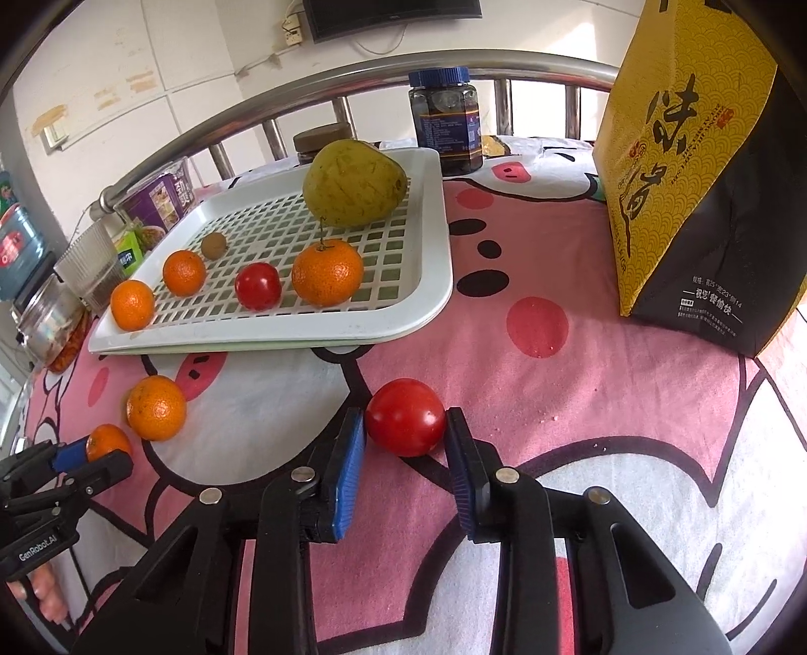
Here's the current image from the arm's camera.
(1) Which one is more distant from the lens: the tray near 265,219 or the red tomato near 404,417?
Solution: tray
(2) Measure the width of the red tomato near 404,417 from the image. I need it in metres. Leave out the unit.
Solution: 0.029
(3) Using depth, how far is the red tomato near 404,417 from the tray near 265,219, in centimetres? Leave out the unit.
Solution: 26.2
